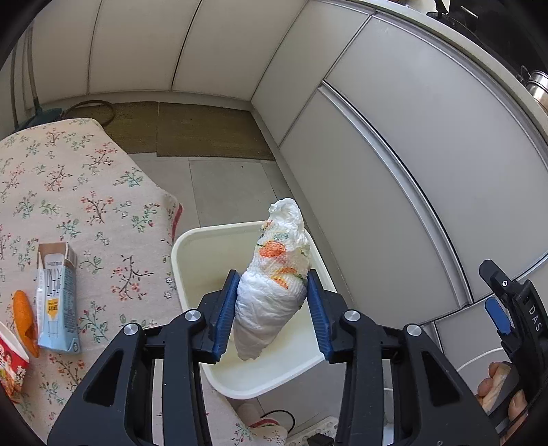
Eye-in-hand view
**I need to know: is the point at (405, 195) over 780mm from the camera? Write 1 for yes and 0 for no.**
0

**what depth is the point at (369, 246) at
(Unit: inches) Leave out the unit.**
19.7

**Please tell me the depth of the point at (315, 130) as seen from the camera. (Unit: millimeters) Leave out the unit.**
612

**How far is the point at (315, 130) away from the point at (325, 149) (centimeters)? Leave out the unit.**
7.5

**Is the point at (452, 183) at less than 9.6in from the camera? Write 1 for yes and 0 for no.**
0

